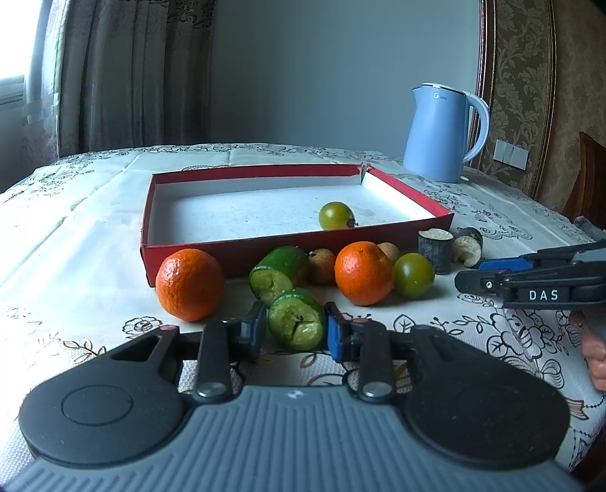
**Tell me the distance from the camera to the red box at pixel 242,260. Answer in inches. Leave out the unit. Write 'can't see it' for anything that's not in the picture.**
7.7

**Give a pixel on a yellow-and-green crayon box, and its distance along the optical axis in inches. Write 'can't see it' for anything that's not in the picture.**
can't see it

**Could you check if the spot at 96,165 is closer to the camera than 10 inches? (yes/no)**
no

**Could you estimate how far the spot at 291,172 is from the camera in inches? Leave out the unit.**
15.3

